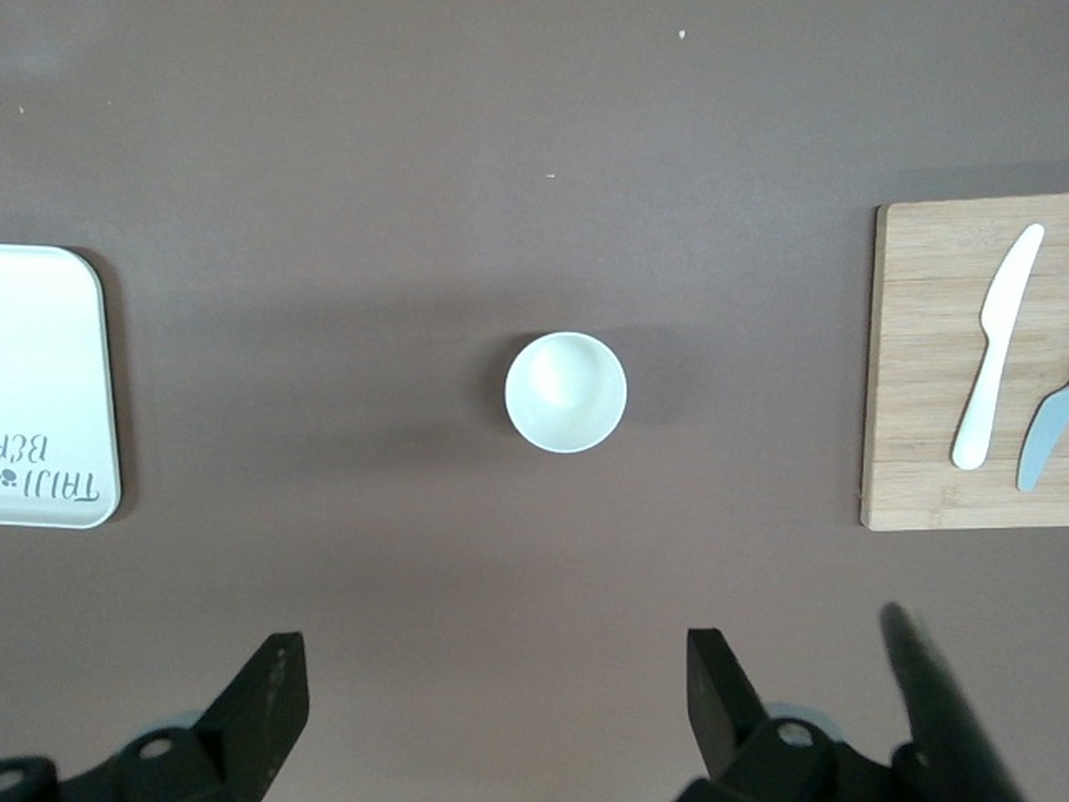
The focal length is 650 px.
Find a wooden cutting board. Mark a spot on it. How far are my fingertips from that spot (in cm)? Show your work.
Where the fingertips would meet: pixel (496, 639), depth ≈ 16.4 cm
Wooden cutting board: pixel (941, 251), depth ≈ 44.2 cm
Ahead = object depth − fingertip depth = 44.2 − 16.4 = 27.8 cm
Right of the fingertips ≈ 28.8 cm
Down from the fingertips ≈ -16.5 cm
Distance = √(ahead² + right² + down²) = √(27.8² + 28.8² + (-16.5)²) = 43.3 cm
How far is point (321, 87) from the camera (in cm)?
44.9
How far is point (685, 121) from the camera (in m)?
0.443
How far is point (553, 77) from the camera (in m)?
0.441
